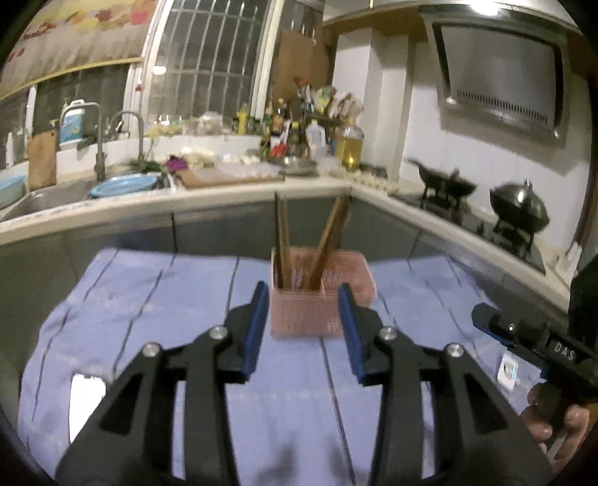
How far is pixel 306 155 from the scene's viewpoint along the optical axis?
1.218 m

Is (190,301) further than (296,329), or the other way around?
(190,301)

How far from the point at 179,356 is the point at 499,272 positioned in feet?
2.814

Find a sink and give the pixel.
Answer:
[49,194]

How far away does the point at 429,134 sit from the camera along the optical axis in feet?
3.745

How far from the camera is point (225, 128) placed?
1150mm

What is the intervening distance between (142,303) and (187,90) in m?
1.272

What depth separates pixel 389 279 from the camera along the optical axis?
57.1 cm

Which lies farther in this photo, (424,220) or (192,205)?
(424,220)

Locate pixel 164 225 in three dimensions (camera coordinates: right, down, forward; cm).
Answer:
(-41.6, -3.3, 60.5)

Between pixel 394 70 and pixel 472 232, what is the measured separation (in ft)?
3.658

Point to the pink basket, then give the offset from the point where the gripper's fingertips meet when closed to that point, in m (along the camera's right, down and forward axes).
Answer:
(321, 299), offset (0.027, 0.056, 0.194)

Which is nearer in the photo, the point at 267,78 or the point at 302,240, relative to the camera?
the point at 302,240

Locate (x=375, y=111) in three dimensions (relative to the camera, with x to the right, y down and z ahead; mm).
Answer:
(459, -794, 1268)

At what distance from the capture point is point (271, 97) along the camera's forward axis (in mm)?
1230

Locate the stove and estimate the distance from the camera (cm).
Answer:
[471,223], 77.0 cm

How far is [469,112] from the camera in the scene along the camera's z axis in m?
0.825

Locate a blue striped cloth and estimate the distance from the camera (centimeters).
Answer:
[157, 299], 36.7 centimeters

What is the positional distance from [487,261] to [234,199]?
2.869 feet

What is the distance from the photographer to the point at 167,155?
37.13 inches

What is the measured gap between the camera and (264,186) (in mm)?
806
